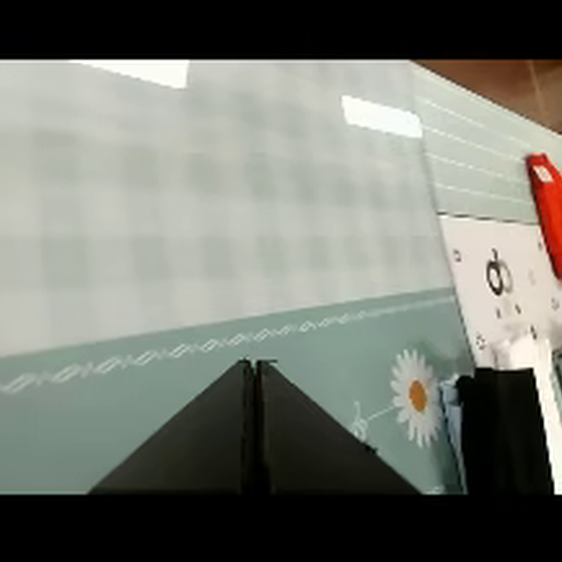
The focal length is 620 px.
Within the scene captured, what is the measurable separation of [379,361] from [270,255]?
0.647 ft

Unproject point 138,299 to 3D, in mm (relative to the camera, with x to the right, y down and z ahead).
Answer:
(-113, 14, 492)

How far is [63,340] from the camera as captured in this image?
43.6cm

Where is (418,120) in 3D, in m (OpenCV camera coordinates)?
(0.210, -0.247, 0.964)

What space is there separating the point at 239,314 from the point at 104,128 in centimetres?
20.0

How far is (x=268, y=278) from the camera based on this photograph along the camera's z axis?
612 millimetres

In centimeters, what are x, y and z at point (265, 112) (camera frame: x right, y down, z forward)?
(-1.7, -18.1, 67.0)

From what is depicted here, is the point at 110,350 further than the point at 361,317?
No

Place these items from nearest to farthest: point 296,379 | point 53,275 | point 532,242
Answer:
point 53,275 < point 296,379 < point 532,242

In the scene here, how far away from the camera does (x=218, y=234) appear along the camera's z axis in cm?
57.3

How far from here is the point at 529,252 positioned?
1.184 m

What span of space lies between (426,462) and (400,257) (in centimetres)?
25.8

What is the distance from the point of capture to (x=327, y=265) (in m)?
0.691

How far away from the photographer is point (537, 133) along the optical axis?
55.71 inches

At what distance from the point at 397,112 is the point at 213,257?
0.479 m

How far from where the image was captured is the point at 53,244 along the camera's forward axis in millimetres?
443

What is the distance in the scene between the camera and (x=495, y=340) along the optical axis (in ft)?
3.184

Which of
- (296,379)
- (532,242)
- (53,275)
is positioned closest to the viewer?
(53,275)

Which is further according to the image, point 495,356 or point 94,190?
point 495,356

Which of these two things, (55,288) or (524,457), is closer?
(55,288)

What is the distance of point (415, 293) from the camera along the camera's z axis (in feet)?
2.699

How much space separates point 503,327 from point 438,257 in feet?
0.655

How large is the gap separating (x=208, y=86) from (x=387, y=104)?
37.0 centimetres
